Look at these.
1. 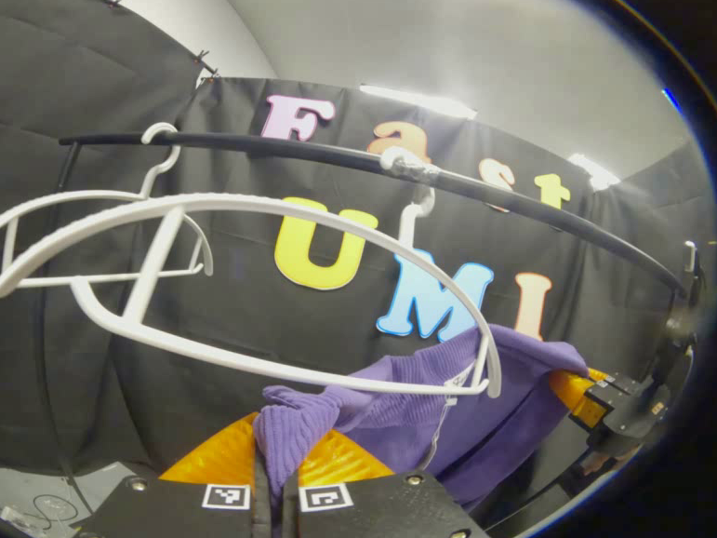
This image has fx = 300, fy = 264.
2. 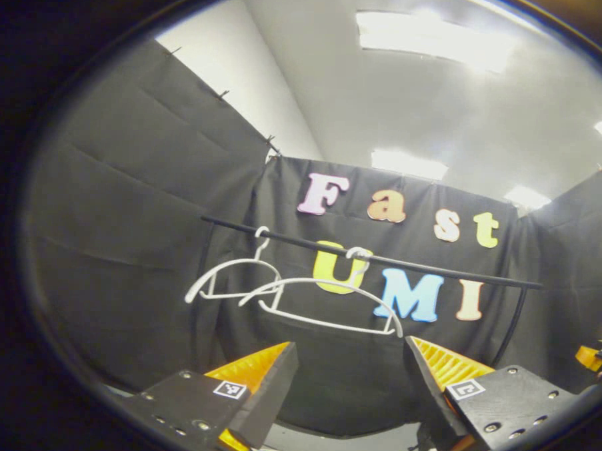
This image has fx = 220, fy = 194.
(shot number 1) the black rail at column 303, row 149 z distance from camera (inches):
9.0
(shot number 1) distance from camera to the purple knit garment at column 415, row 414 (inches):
7.8
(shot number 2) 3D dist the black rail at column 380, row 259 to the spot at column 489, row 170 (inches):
120.3
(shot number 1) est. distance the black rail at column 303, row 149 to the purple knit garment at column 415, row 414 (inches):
10.0
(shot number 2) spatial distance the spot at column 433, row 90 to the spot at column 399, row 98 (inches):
16.7
